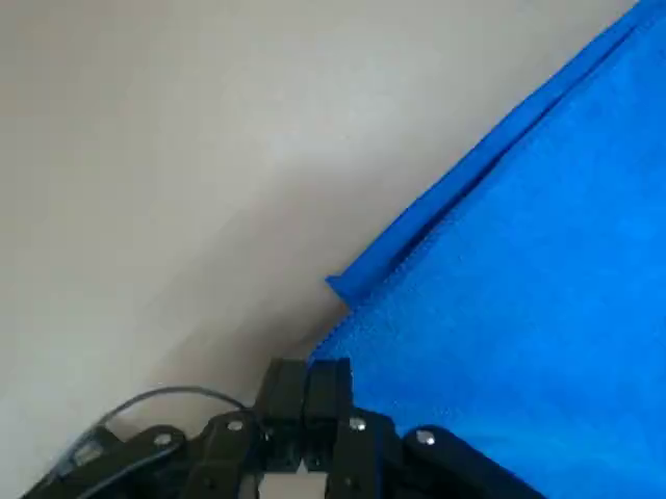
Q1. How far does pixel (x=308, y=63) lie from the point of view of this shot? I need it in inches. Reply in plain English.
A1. The distance from the camera to pixel (x=308, y=63) is 8.8 in.

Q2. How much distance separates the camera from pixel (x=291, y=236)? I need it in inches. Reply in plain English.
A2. From where the picture was taken, pixel (x=291, y=236) is about 9.4 in away.

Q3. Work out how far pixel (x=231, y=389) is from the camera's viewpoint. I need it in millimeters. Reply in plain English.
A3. Pixel (x=231, y=389) sits 255 mm from the camera.

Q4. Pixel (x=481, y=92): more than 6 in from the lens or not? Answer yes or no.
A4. Yes

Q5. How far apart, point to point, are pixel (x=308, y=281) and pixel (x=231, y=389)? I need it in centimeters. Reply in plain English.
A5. The actual distance between pixel (x=308, y=281) and pixel (x=231, y=389) is close to 8.7 cm.

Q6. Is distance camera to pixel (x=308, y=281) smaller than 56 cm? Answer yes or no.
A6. Yes

